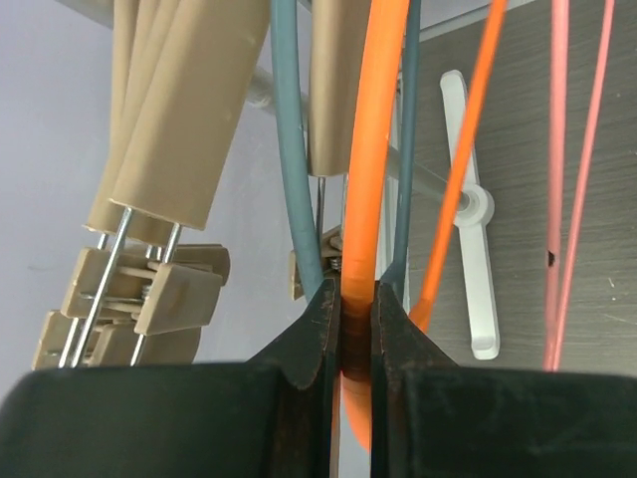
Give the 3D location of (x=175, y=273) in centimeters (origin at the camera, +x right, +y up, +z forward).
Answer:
(-4.4, -1.1, 13.9)

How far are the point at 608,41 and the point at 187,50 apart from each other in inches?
20.92

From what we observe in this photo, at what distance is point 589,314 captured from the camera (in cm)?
44.5

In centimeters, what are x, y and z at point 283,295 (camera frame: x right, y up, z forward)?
(-3.8, -6.2, 48.4)

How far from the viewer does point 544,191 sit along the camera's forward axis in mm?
492

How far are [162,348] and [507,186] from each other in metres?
0.48

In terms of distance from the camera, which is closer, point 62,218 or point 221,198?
point 62,218

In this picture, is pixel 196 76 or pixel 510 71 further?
pixel 510 71

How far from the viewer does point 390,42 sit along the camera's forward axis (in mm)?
95

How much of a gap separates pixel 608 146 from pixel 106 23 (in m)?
0.50

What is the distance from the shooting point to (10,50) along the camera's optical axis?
29.7cm

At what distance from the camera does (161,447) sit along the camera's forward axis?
32 millimetres

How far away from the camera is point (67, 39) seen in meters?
0.33

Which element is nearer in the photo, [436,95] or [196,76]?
[196,76]

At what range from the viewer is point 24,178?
0.30 m

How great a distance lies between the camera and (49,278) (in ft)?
0.99

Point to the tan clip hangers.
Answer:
(151, 289)

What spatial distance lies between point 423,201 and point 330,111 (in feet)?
1.55
